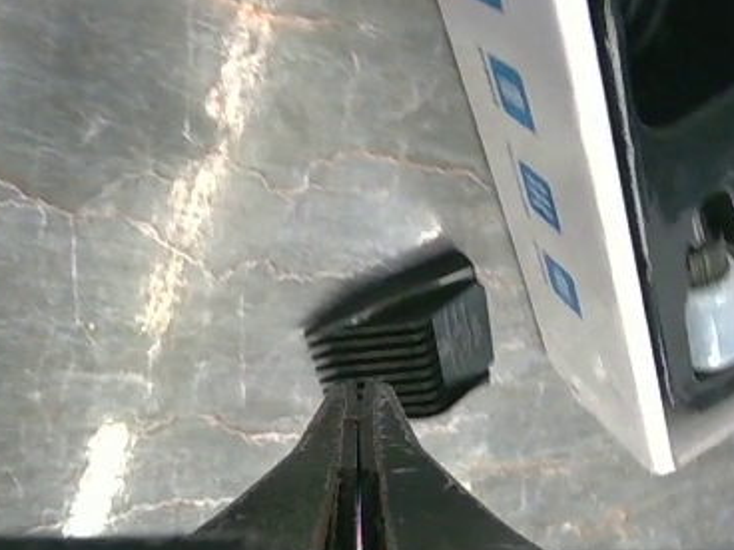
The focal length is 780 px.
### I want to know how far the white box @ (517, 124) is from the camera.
18.3 cm or so.

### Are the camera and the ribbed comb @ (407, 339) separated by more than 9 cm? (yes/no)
yes

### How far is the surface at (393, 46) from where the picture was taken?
About 19.4 cm.

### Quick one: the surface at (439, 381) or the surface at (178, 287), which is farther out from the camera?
The surface at (439, 381) sits farther back.

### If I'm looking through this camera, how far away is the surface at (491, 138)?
Close to 20.6 cm.

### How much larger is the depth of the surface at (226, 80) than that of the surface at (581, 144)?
Something like 2.8 cm.

